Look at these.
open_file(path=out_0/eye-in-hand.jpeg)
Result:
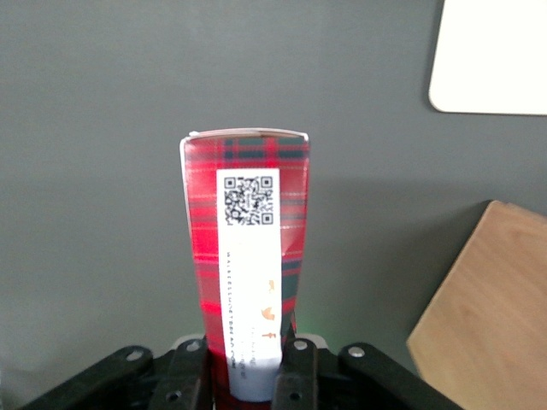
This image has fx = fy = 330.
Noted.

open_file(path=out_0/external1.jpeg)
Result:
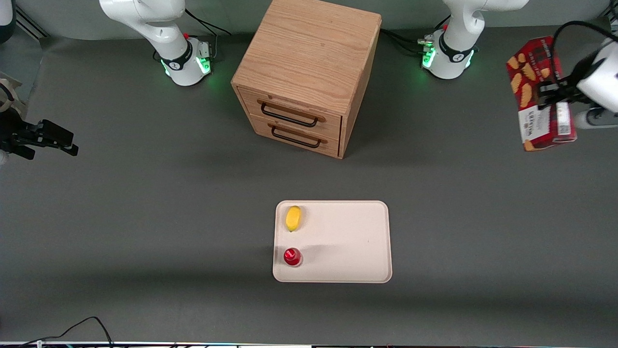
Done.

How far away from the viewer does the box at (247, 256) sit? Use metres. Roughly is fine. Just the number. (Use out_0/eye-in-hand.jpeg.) 0.10
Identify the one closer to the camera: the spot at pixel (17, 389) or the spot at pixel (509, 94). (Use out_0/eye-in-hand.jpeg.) spot at pixel (509, 94)
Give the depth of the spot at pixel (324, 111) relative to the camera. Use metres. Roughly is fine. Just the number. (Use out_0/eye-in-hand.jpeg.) 0.58
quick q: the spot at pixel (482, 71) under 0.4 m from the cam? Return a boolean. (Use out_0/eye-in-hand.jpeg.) false
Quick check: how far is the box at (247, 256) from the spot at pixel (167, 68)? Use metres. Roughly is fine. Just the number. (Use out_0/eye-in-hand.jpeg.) 0.57
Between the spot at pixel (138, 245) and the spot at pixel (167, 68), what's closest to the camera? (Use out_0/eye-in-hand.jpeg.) spot at pixel (167, 68)
